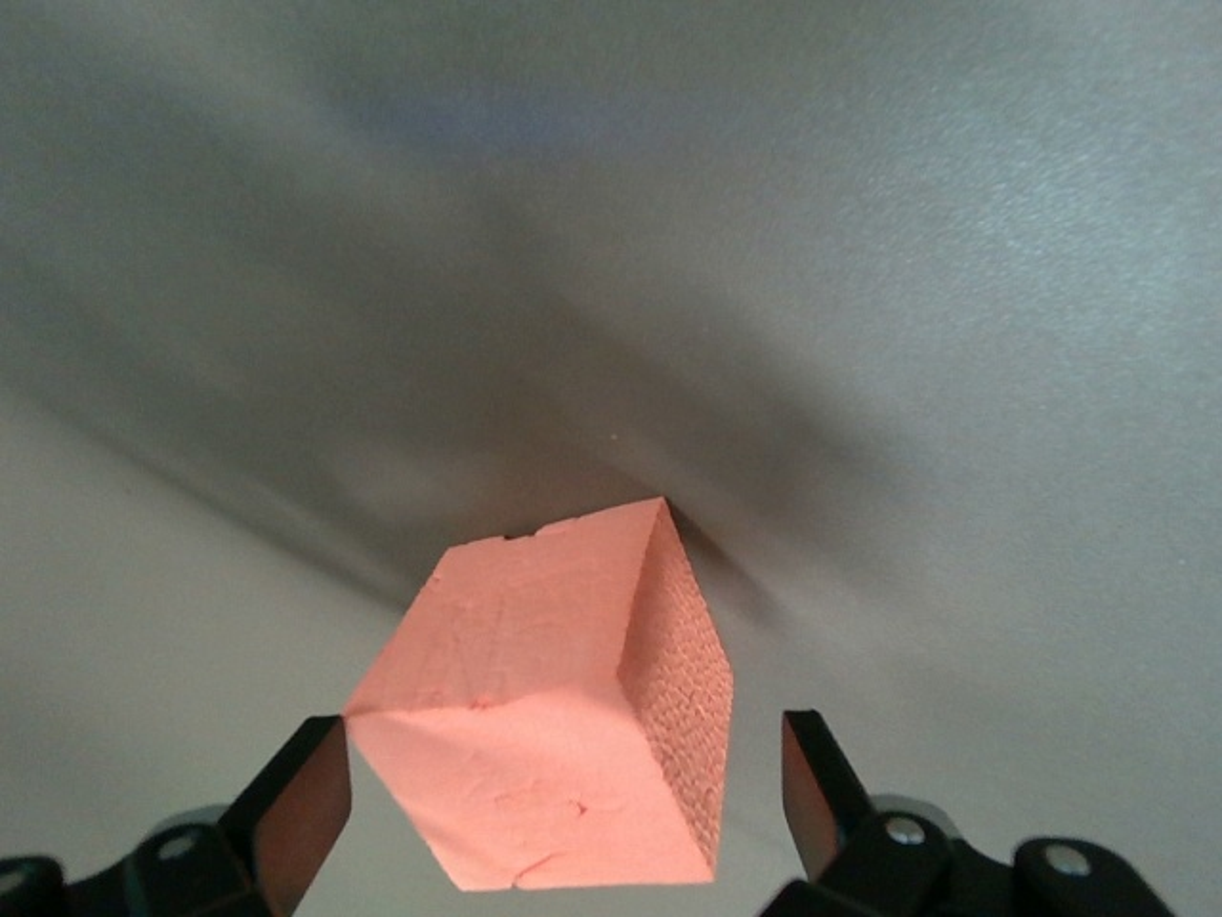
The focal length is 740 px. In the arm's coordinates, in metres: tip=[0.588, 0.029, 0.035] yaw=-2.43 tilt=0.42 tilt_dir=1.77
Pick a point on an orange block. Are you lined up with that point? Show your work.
Orange block: pixel (554, 736)
Going straight down, the gripper lands at: (567, 730)
Error right in the picture ~ 0.004 m
Error up in the picture ~ 0.023 m
Picture right, in the arm's axes = (cos(yaw), sin(yaw)) = (cos(-2.43), sin(-2.43)) = (-0.757, -0.653)
Picture up, in the arm's axes = (-sin(yaw), cos(yaw)) = (0.653, -0.757)
Move = error right * picture right + error up * picture up = 0.004 * (-0.757, -0.653) + 0.023 * (0.653, -0.757) = (0.012, -0.020) m
Goal = tip + move = (0.588, 0.029) + (0.012, -0.020) = (0.600, 0.009) m
Distance to move = sqrt(0.012**2 + (-0.020)**2) = 0.023 m
Lined up (within 0.02 m)? 0.023 >= 0.02, so no
